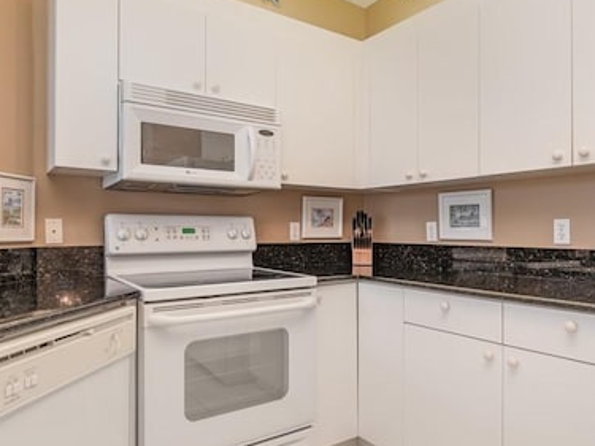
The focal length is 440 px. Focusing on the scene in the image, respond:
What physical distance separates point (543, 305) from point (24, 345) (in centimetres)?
153

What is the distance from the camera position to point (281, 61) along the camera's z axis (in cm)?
226

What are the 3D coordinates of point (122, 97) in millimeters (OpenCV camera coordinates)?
(-710, -511, 1780)

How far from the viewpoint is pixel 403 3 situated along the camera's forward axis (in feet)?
8.87

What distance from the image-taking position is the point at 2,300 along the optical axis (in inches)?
54.6

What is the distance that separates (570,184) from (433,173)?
1.89 ft

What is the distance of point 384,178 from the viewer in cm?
240

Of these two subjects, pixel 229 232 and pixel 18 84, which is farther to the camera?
pixel 229 232

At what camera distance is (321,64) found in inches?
94.8

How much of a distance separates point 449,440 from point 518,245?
94 cm

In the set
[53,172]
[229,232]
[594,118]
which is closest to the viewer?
[594,118]

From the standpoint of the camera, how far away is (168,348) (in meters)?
1.61

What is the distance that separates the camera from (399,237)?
2712 millimetres

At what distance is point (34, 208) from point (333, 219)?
1631 mm

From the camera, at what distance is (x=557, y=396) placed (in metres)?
1.43

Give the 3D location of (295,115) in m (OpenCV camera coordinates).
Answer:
(-0.01, -0.57, 2.32)

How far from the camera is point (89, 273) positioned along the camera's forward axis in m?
1.99

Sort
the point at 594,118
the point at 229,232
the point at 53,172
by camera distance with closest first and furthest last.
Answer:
the point at 594,118 → the point at 53,172 → the point at 229,232

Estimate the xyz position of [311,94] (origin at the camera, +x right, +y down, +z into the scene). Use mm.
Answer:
(76, -698, 2372)

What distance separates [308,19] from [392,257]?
1.57m

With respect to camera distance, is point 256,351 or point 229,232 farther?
point 229,232

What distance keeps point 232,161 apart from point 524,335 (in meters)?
1.36
